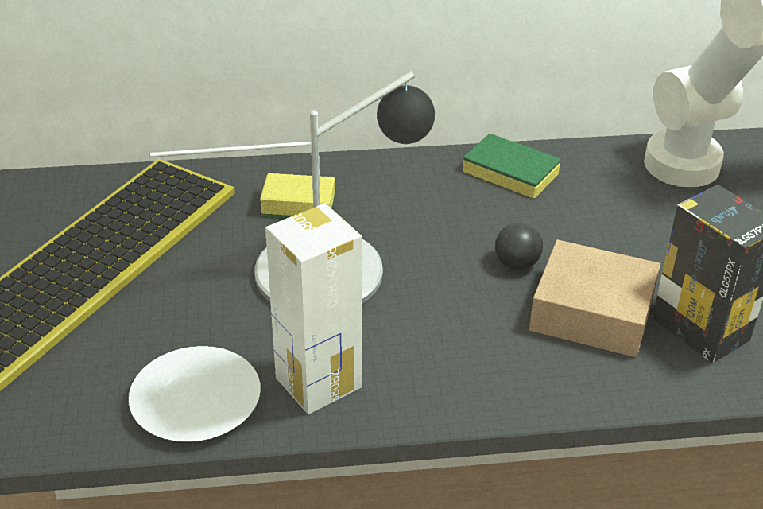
Input: What margin of depth does the keyboard at (98, 258) have over point (144, 478)? Answer in a sentence.
Output: The keyboard at (98, 258) is farther by 0.22 m.
Input: What margin of depth does point (474, 9) have over the plate at (194, 394)? Answer in a sentence.
Output: Point (474, 9) is farther by 0.45 m.
Input: What margin of depth does point (29, 122) have over the box at (316, 305)? Answer in a sentence.
Output: Point (29, 122) is farther by 0.59 m.
